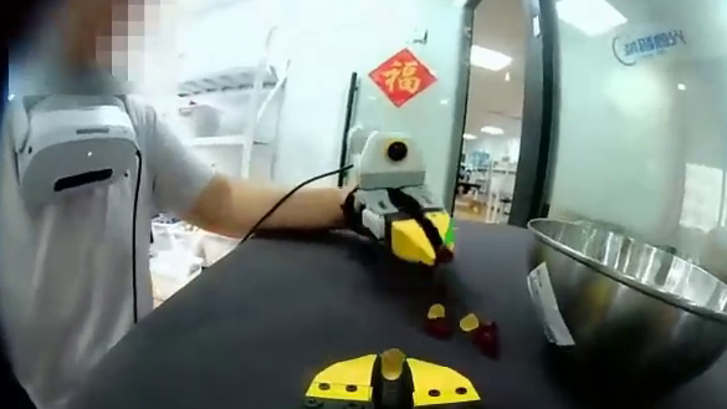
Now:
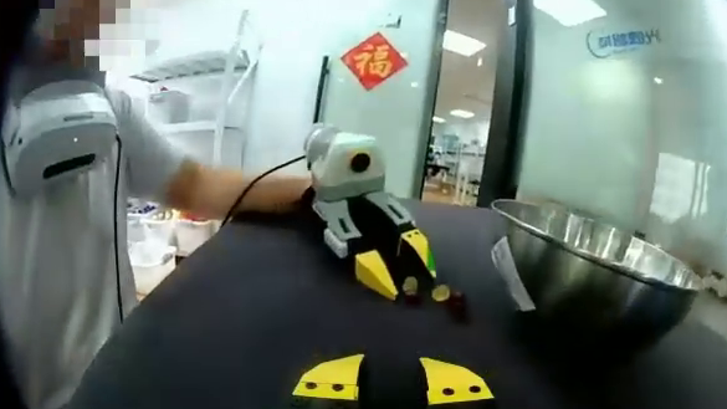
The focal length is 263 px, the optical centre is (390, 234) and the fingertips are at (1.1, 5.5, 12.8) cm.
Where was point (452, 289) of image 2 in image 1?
[481, 319]
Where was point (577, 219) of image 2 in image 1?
[616, 239]
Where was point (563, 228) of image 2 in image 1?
[602, 249]
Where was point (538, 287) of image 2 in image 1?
[577, 318]
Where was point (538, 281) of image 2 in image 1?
[577, 311]
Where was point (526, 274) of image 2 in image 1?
[564, 303]
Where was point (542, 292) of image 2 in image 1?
[580, 324]
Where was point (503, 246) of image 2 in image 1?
[542, 273]
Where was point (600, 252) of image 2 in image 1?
[641, 276]
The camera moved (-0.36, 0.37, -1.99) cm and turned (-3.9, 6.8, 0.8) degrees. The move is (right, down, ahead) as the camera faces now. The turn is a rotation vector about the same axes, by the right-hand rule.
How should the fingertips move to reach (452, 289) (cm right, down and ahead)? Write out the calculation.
In image 1: (481, 319)
Lens distortion: small
With the camera's turn undone = (481, 319) rotated by (3.9, -6.8, -0.8) degrees = (447, 296)
Parallax in y = 296 - 289 = 7 px, too small to triangulate
Depth by eye ≈ 23.9 cm
Right of the camera ≈ 5.8 cm
Down from the camera ≈ 5.2 cm
From the fingertips = (right, down, depth) - fingertips = (5.8, 5.2, 23.9) - (1.1, 5.5, 12.8) = (4.7, -0.3, 11.1) cm
Between the fingers? no
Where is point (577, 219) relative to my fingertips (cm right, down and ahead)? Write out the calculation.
In image 1: (616, 239)
Lens distortion: too large to triangulate
Depth by eye ≈ 22.0 cm
Right of the camera ≈ 19.1 cm
Down from the camera ≈ -1.5 cm
From the fingertips = (right, down, depth) - fingertips = (19.1, -1.5, 22.0) - (1.1, 5.5, 12.8) = (18.0, -7.0, 9.2) cm
Between the fingers? no
